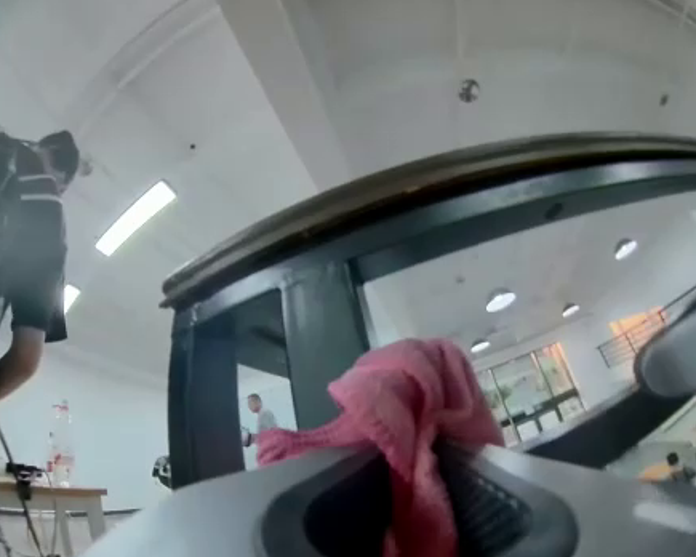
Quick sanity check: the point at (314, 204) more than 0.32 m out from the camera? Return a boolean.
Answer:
False
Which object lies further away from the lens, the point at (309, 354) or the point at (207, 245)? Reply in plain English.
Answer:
The point at (207, 245).
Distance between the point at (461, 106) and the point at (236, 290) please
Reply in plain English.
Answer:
About 2.178 m apart.
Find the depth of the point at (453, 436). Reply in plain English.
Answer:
The point at (453, 436) sits about 0.087 m away.
